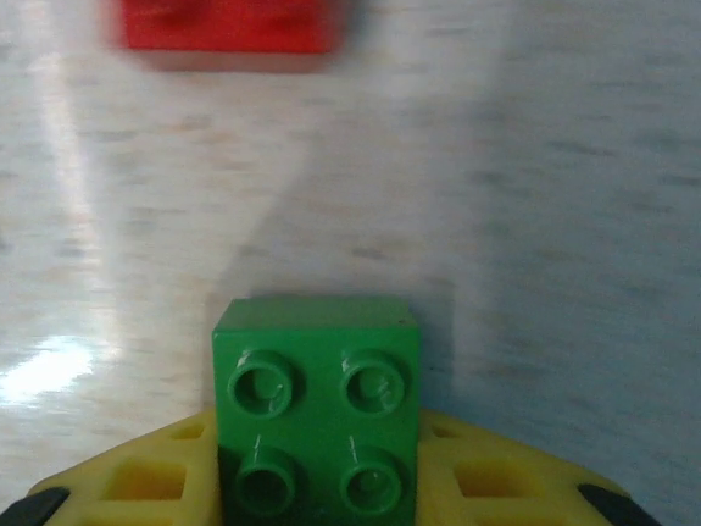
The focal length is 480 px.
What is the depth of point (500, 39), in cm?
8.6
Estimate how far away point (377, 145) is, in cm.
8.9
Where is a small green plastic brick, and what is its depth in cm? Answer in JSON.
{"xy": [317, 374], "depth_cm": 7.2}
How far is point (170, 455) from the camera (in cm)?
7.1
